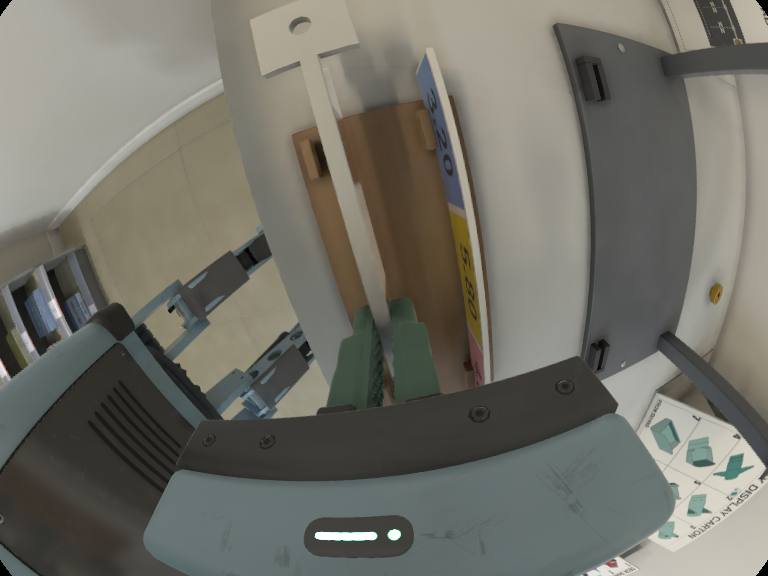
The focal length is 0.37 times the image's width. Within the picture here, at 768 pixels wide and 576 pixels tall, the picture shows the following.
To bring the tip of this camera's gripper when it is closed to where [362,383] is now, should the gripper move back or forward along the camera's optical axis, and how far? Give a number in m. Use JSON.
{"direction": "back", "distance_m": 0.059}

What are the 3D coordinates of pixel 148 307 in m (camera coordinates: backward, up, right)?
(-0.328, -0.030, -0.360)

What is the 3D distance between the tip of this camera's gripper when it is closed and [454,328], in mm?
70

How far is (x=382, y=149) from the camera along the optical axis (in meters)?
0.152

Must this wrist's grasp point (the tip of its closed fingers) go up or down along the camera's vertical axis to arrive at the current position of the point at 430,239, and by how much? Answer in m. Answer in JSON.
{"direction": "up", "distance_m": 0.046}

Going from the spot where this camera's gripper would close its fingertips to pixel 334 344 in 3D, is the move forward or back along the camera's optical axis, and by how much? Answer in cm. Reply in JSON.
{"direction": "forward", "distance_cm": 6.0}

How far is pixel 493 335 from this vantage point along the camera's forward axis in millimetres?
211

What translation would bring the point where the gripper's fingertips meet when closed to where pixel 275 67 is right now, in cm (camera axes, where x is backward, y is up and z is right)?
(6.7, 10.6, -4.6)

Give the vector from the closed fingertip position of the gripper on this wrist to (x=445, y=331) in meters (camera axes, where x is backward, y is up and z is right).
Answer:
(-0.049, -0.016, 0.043)

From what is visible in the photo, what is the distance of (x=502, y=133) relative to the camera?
152 millimetres

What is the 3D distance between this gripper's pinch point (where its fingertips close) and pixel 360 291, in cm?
4.2

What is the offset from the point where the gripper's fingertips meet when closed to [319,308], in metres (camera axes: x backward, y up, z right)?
(-0.047, 0.001, -0.048)

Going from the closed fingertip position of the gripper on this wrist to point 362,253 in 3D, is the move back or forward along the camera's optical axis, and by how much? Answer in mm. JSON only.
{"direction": "back", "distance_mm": 34}

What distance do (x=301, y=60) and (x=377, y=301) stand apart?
0.361ft

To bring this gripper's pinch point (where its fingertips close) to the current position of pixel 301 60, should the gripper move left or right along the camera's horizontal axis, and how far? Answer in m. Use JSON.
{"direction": "left", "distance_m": 0.035}

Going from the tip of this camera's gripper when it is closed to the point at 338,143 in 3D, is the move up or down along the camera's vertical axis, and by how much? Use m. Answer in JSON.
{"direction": "up", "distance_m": 0.072}

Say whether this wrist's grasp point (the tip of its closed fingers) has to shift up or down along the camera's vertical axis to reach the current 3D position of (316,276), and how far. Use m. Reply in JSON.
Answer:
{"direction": "up", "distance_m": 0.024}

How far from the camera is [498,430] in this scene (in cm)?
4.8
